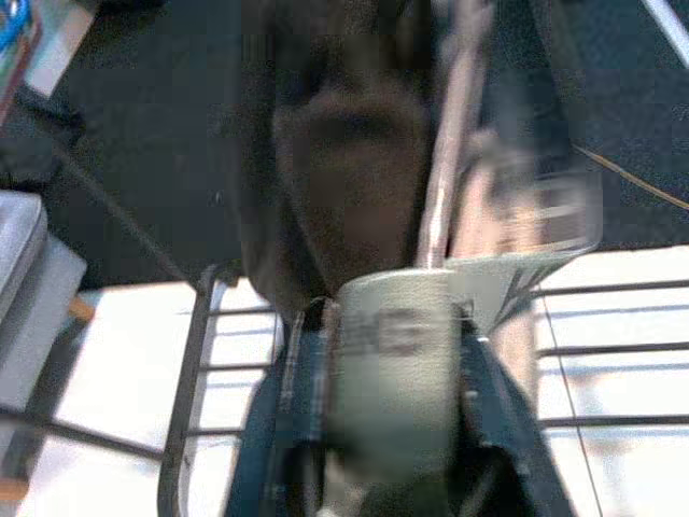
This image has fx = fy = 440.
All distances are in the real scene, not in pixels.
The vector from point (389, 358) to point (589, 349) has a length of 80 centimeters.
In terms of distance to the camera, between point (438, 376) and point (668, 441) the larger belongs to point (668, 441).
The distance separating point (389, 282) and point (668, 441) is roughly 81 centimeters.
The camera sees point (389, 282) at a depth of 7 centimeters.
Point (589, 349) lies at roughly 74 centimeters from the camera.
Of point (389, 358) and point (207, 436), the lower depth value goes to point (389, 358).
